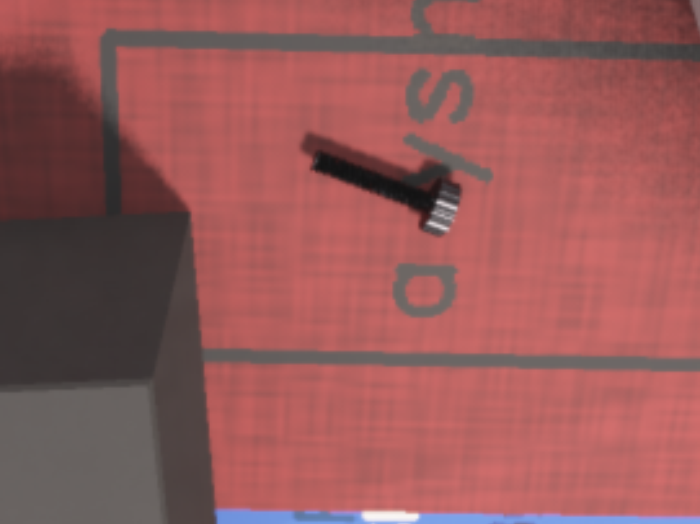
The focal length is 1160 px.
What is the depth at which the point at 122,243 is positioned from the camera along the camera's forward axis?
0.232 meters

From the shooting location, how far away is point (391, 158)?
251mm

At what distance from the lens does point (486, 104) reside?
249 millimetres

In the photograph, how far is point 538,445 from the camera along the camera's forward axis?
0.277m

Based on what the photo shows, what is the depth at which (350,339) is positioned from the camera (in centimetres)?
26.5

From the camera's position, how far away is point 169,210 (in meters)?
0.252

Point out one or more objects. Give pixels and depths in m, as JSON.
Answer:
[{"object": "bolt", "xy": [401, 192], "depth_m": 0.246}]

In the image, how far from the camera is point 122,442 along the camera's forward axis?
0.173 meters
